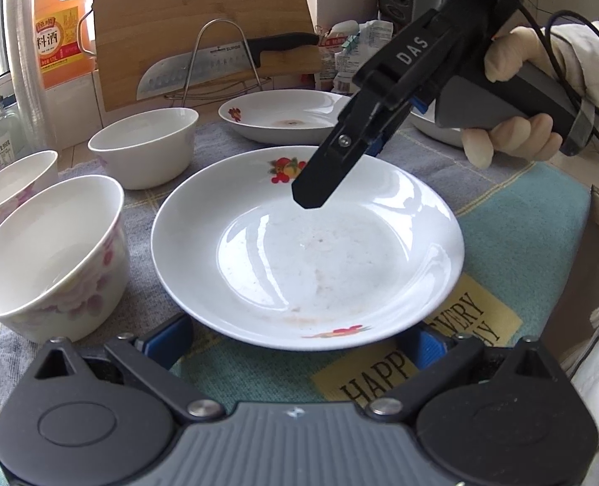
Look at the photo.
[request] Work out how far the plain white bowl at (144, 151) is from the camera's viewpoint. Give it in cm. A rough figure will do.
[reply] 21 cm
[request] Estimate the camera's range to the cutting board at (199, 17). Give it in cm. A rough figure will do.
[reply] 34 cm
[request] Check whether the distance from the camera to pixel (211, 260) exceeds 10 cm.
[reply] Yes
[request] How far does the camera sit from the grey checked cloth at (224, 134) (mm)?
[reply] 350 mm
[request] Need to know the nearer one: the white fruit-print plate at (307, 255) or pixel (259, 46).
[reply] The white fruit-print plate at (307, 255)
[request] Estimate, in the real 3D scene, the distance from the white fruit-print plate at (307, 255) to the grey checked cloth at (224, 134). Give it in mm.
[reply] 235 mm
